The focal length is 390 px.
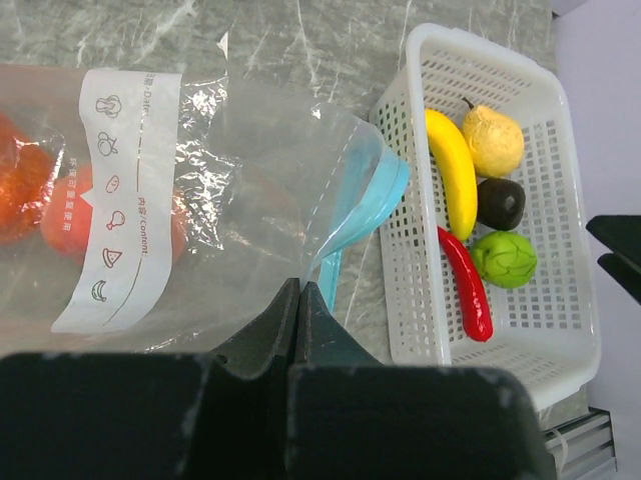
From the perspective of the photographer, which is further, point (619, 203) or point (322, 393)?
point (619, 203)

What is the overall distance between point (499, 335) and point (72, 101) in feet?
1.643

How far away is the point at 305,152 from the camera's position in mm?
335

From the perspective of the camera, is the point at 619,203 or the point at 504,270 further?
the point at 619,203

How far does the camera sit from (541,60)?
0.655 meters

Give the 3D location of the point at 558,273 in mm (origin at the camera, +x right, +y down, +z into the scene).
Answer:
(283, 37, 459)

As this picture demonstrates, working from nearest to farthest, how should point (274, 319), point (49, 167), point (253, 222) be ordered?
point (274, 319) → point (49, 167) → point (253, 222)

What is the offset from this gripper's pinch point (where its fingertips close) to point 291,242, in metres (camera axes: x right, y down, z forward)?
(-0.016, -0.018, 0.172)

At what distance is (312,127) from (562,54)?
2.098 ft

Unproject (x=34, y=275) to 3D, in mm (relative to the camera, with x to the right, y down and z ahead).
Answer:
(-187, 22, 255)

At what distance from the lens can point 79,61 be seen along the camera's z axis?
0.281 metres

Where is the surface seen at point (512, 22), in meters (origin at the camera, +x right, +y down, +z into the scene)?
(0.308, -0.351, 0.617)

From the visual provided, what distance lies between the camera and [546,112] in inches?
18.09

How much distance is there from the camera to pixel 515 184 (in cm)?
45.1

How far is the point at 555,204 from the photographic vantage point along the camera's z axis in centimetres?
45.9

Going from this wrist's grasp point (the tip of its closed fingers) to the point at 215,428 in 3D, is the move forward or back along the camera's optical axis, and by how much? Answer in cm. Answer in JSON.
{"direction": "back", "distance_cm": 10.9}

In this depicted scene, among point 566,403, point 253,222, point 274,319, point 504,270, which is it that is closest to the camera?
point 274,319

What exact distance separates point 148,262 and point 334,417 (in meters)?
0.255

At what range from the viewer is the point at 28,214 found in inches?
9.62

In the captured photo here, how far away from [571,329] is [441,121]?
282 mm

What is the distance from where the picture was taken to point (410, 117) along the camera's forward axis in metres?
0.321

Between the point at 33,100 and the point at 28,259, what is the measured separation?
106mm

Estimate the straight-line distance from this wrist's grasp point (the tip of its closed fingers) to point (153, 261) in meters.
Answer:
0.152

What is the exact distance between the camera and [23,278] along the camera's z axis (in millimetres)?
251

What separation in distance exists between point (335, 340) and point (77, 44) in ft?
1.022

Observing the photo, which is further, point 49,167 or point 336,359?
point 49,167

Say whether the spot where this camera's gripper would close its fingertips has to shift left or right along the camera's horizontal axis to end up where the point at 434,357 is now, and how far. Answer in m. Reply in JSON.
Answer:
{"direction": "right", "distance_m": 0.096}
